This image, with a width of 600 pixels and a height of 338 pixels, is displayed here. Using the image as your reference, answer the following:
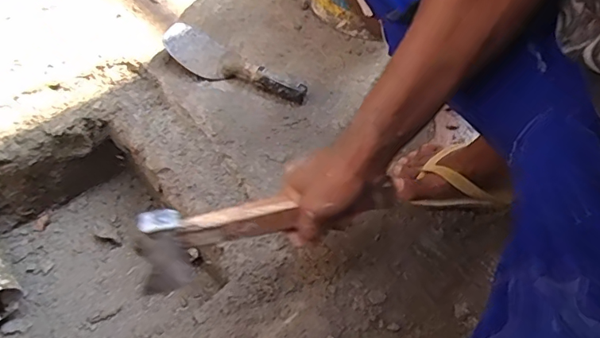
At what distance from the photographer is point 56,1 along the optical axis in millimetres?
923

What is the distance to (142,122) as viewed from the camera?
78.3 cm

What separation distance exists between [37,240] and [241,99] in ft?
1.48

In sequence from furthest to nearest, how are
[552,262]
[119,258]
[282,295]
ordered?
[119,258] → [282,295] → [552,262]

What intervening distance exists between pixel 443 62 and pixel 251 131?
1.278 ft

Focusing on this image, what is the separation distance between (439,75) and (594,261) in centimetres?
19.4

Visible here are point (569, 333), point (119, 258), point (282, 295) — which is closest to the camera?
point (569, 333)

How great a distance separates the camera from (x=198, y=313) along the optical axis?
0.60 metres

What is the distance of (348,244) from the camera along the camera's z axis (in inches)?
25.11

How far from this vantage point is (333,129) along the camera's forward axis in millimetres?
761

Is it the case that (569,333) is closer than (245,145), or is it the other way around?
(569,333)

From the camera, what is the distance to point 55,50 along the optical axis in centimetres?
82.5

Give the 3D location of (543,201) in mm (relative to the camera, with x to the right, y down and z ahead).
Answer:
(174, 23, 347)

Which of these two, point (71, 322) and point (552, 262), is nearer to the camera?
point (552, 262)

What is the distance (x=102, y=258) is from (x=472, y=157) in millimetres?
643

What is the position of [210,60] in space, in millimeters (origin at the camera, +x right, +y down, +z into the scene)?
(-155, -187, 825)

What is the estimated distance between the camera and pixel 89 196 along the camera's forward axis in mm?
902

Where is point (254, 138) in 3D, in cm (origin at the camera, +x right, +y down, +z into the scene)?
(-7.0, -4.7, 73.9)

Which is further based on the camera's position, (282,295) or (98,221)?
(98,221)

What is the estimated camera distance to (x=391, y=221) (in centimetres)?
66.0

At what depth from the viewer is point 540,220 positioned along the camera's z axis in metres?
0.34

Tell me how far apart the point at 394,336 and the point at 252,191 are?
0.27 m

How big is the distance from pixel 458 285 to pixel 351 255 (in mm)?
139
